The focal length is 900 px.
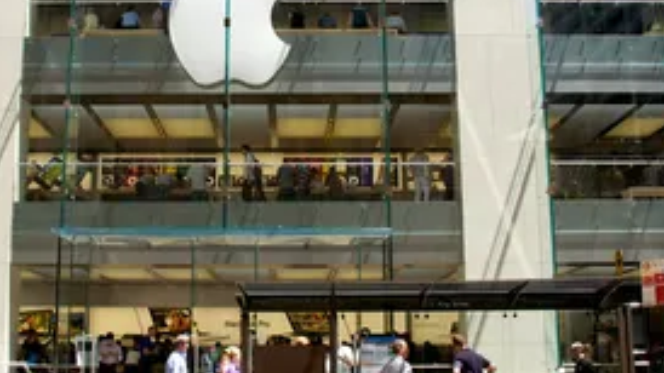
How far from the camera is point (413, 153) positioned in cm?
2376

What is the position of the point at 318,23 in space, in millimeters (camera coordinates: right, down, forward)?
(-329, -3838, 21112)

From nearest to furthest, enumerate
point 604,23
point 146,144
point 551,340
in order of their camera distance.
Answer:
point 551,340, point 604,23, point 146,144

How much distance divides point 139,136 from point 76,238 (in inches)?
307

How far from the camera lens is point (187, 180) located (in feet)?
65.7

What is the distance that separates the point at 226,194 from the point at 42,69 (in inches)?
205

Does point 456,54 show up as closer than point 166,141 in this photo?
Yes

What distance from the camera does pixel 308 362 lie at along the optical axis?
1329 centimetres

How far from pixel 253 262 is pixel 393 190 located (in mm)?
3723

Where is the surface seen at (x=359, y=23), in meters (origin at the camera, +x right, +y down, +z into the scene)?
(0.64, -3.87, 21.32)

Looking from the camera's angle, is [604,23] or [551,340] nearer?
[551,340]

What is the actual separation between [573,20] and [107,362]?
13.1m

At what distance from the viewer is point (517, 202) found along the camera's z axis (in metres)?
20.0

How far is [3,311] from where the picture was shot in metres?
19.1

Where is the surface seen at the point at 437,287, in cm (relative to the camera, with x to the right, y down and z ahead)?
(148, 142, 1281)

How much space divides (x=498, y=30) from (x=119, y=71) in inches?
343

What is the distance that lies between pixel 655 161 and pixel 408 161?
5459 mm

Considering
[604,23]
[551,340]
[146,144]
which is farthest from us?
[146,144]

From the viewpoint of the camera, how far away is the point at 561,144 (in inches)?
828

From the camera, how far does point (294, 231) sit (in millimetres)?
17078

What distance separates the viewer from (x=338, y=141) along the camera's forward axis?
84.5ft

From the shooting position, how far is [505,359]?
60.3ft

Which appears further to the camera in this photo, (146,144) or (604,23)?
(146,144)
